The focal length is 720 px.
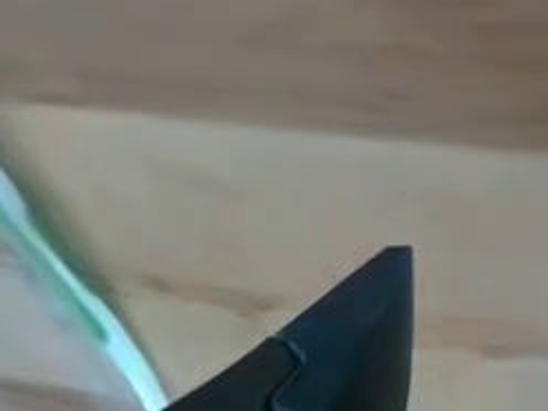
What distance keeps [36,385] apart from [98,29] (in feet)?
0.396

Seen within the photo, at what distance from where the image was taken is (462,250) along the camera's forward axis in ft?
0.514

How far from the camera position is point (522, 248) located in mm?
150

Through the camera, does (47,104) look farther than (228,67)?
Yes

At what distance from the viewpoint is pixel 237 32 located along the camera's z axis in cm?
15.2

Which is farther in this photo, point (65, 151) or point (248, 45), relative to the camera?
point (65, 151)

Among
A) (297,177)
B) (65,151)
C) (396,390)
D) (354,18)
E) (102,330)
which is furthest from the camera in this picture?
(102,330)

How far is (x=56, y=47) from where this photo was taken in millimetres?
173

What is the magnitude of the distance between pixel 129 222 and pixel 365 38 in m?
0.082

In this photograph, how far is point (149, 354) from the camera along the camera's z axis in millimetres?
214

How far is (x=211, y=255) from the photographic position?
187 mm

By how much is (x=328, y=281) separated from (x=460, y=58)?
0.219ft

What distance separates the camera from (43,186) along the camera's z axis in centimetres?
19.7

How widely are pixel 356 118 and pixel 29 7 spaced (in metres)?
0.076

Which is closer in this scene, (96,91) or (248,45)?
(248,45)

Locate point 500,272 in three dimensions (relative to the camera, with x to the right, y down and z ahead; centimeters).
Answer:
(5.0, 1.5, 15.5)

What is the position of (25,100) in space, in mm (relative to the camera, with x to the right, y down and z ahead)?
(-56, -25, 185)

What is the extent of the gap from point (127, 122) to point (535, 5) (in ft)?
0.318

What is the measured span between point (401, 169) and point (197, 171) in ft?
0.161

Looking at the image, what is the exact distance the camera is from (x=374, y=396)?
7.7cm

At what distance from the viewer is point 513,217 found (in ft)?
0.483

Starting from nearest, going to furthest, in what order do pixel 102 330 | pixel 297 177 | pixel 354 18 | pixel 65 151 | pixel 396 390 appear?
pixel 396 390, pixel 354 18, pixel 297 177, pixel 65 151, pixel 102 330

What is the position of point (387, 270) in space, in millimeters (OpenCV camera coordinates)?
(15, 9, 94)
